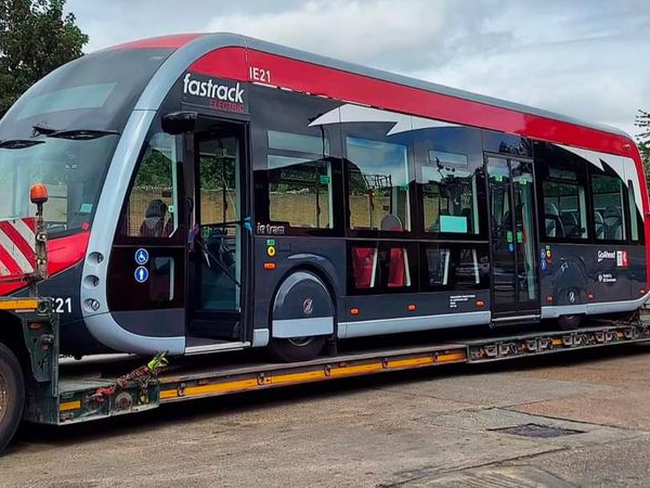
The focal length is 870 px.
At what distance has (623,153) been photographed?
14.9 metres

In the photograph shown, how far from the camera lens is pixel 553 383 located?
1100 centimetres

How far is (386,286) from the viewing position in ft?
33.2

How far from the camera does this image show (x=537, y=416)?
8507 millimetres

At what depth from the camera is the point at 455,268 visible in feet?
36.5

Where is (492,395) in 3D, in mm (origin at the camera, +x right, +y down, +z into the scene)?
(1900, 1717, 9900)

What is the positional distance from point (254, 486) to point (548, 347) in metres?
7.73

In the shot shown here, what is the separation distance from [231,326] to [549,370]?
19.1 ft

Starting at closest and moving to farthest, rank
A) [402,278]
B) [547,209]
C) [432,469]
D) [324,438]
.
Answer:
1. [432,469]
2. [324,438]
3. [402,278]
4. [547,209]

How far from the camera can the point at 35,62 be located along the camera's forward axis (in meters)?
29.0

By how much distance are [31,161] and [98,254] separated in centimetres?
124

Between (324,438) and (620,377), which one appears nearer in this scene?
(324,438)

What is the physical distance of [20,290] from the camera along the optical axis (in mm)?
7289

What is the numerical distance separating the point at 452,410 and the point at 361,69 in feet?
13.5

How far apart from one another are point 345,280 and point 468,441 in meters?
2.82

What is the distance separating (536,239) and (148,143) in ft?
22.0

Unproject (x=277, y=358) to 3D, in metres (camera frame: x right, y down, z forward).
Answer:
(-0.49, 1.19, 9.01)

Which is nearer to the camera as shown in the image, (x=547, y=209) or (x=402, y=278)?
(x=402, y=278)

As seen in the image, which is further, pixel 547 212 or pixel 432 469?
pixel 547 212

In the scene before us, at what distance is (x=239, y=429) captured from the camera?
7855 millimetres

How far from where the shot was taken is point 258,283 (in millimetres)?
8601

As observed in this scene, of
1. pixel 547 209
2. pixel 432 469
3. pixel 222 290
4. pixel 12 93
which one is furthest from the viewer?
pixel 12 93

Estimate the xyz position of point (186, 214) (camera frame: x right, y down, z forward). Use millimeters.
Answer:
(-1303, -281, 8127)
